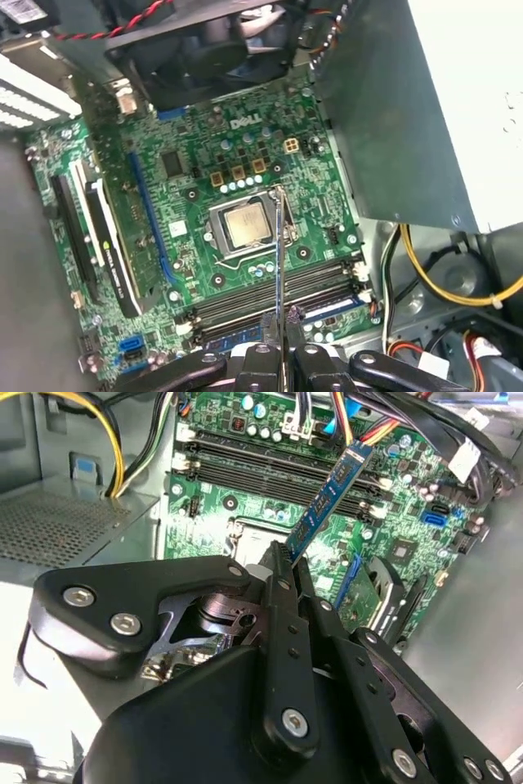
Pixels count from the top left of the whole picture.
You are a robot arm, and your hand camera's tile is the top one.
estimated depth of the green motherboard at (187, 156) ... 27.2 cm
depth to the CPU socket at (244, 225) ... 26.8 cm
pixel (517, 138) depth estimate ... 13.8 cm
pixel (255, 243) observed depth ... 26.9 cm
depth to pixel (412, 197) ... 18.6 cm
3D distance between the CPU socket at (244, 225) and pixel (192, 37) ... 15.0 cm
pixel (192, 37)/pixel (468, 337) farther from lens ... pixel (468, 337)
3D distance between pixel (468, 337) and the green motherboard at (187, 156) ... 25.9 cm
